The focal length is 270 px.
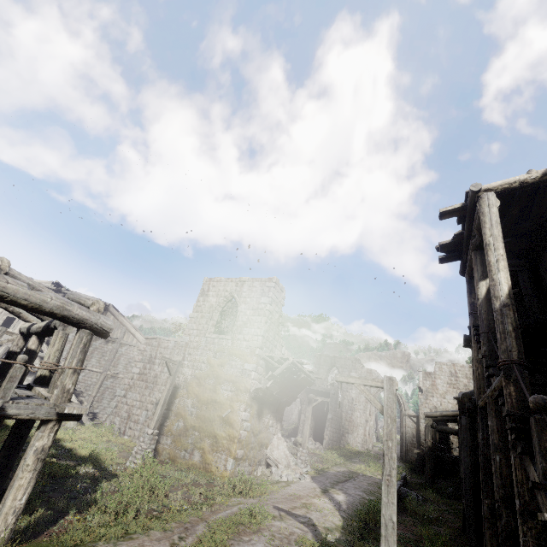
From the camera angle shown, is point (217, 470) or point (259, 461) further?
point (259, 461)

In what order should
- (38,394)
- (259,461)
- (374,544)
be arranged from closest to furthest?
1. (38,394)
2. (374,544)
3. (259,461)

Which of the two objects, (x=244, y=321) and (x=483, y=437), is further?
(x=244, y=321)

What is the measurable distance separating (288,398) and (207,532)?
37.2 feet

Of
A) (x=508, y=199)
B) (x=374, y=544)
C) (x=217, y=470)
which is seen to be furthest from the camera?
(x=217, y=470)

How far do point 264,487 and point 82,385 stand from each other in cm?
2026

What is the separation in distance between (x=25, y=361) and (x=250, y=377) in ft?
35.6

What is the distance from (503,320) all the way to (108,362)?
93.8 feet

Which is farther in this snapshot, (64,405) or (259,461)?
(259,461)

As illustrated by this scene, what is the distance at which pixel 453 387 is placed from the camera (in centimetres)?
3095

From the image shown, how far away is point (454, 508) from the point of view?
1592cm

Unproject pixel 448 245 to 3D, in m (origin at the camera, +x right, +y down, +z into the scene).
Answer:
(6.83, -1.09, 10.69)

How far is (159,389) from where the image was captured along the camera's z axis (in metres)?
18.8

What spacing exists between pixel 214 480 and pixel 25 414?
9.98 metres

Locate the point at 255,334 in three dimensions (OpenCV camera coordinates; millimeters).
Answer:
(-1120, 3725, 16672)

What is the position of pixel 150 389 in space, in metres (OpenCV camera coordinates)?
(-8.53, 8.06, 19.03)

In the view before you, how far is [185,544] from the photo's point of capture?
688 cm

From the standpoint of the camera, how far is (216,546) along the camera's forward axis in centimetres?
702

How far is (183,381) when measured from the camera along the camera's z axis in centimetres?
1684

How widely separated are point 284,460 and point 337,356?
22.4 m

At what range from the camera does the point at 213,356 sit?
17.0 meters

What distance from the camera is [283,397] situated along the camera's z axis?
58.2ft

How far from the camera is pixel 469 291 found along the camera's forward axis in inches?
436
